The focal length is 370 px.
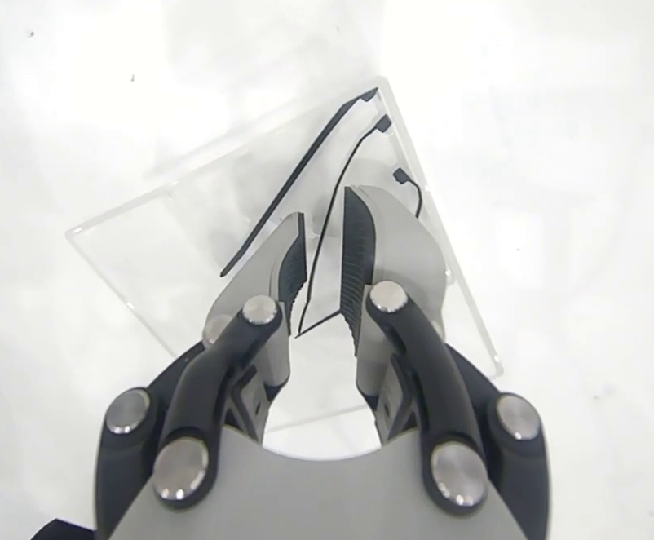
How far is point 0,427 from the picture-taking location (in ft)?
0.758

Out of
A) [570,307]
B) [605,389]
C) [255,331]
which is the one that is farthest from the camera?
[605,389]

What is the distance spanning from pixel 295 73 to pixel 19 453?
0.285 meters

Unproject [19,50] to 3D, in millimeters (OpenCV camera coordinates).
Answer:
(-101, -72, 107)

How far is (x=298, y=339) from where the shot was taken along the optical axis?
0.560 ft

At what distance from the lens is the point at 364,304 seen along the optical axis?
0.279 ft

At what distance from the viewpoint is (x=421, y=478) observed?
2.65 inches

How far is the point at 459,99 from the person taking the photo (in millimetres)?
108

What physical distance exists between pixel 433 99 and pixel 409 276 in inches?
2.38

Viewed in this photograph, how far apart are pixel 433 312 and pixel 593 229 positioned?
0.277ft

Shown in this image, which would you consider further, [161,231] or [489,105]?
[161,231]

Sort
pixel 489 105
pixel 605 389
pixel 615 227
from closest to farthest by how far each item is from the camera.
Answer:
pixel 489 105 < pixel 615 227 < pixel 605 389

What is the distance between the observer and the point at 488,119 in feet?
0.364

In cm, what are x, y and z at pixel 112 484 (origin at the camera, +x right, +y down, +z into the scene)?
(-3.7, 3.6, 6.9)

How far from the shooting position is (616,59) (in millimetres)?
99

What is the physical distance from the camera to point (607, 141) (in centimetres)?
11.2

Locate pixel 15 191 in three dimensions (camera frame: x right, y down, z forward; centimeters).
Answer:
(-12.3, -3.2, 13.8)

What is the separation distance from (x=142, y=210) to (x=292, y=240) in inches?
2.92

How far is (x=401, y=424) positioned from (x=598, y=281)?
11.3cm

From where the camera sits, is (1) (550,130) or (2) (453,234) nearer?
(1) (550,130)

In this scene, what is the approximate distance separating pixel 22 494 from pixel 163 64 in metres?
0.312

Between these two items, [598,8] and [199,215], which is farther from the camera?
[199,215]

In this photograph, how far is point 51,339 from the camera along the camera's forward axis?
0.185m
